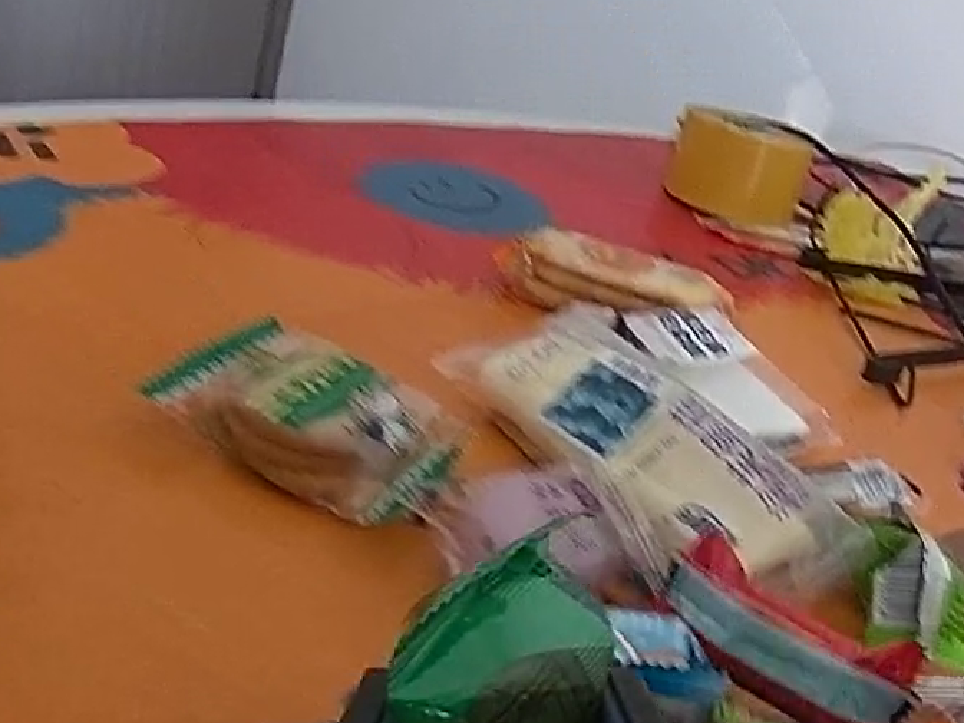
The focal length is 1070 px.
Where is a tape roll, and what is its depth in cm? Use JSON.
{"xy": [736, 158], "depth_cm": 57.4}
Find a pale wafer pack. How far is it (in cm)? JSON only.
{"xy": [650, 431], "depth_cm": 30.4}
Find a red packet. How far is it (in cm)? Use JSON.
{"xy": [794, 653], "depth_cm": 24.5}
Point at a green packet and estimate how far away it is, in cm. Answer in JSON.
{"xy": [507, 717], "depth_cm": 13.0}
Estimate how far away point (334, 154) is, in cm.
52.7
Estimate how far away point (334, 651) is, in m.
0.245
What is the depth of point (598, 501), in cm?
27.8
